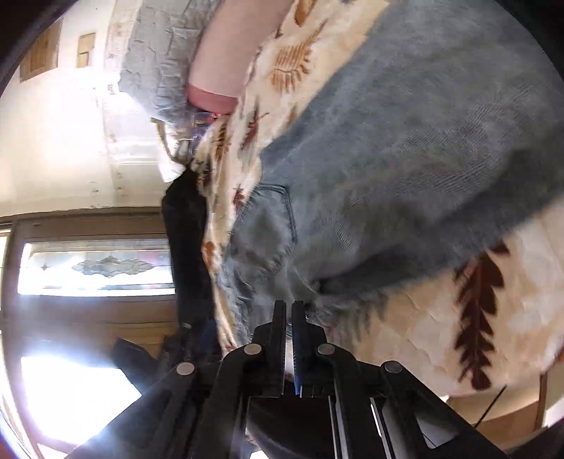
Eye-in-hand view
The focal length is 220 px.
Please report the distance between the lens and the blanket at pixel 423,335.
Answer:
Roughly 11.4 cm.
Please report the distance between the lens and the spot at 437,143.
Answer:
Roughly 9.7 cm.
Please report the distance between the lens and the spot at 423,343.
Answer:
Roughly 11.4 cm.
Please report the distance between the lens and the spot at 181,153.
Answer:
Roughly 70.1 cm.
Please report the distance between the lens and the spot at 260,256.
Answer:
Roughly 25.8 cm.
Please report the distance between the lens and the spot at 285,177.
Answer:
Roughly 21.4 cm.
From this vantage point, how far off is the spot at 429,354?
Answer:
Roughly 10.8 cm.
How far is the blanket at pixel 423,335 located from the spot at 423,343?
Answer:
Roughly 0.6 cm.
